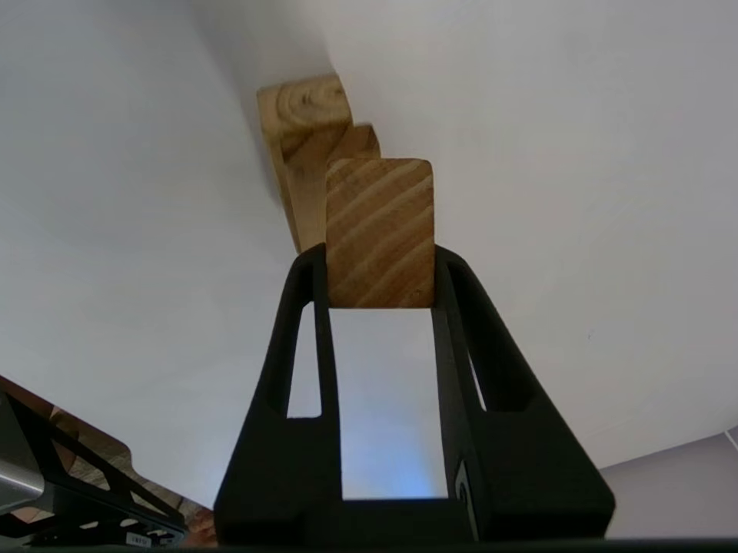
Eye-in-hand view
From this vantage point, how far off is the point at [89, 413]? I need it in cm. 29.6
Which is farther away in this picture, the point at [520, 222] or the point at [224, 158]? point at [520, 222]
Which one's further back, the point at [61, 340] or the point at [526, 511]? point at [61, 340]
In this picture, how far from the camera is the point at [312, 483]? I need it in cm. 6.9
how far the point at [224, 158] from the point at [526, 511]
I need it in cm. 16.4
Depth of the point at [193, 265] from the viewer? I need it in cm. 22.5
